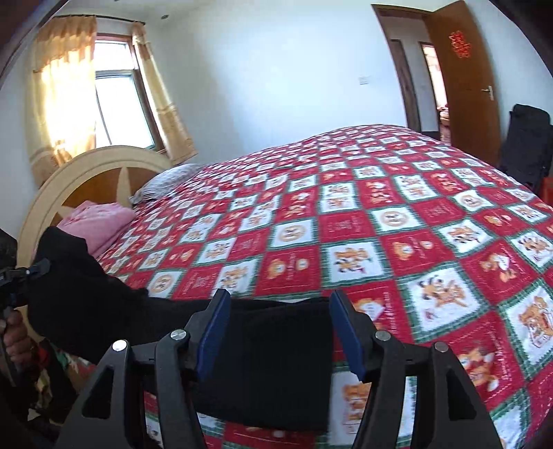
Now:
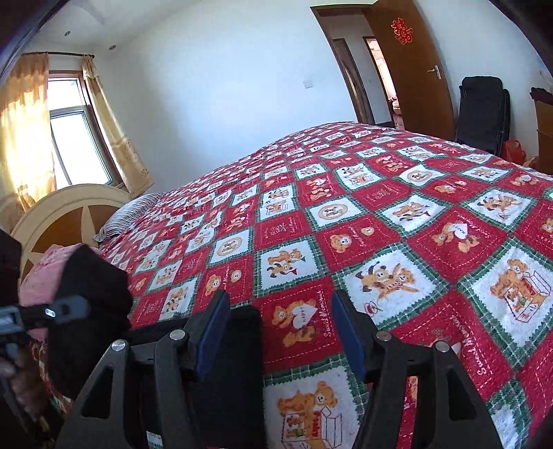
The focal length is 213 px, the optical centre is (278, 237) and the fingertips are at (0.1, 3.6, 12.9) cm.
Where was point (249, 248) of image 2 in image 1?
[313, 239]
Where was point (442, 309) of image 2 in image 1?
[483, 325]
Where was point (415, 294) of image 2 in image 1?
[464, 309]
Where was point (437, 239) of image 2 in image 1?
[484, 265]
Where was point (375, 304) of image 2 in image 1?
[433, 311]
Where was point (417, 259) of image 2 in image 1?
[467, 279]
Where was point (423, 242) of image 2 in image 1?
[473, 266]
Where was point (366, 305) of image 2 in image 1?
[426, 311]
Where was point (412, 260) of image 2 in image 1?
[463, 279]
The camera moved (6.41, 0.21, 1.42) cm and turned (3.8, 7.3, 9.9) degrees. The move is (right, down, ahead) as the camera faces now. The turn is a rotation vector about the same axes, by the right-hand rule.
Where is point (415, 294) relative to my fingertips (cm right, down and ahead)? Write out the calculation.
In image 1: (464, 309)
Lens distortion: too large to triangulate
Depth ≈ 15.1 cm
Right of the camera ≈ 11.8 cm
Down from the camera ≈ 4.9 cm
Offset = (right, down, depth) - fingertips = (11.8, 4.9, 15.1) - (0.1, 3.6, 12.9) = (11.7, 1.3, 2.2) cm
Between the fingers? no
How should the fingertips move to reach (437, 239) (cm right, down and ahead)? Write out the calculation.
In image 1: (484, 265)
Lens distortion: too large to triangulate
Depth ≈ 18.4 cm
Right of the camera ≈ 17.2 cm
Down from the camera ≈ 0.3 cm
Offset = (right, down, depth) - fingertips = (17.2, 0.3, 18.4) - (0.1, 3.6, 12.9) = (17.1, -3.3, 5.5) cm
Between the fingers? no
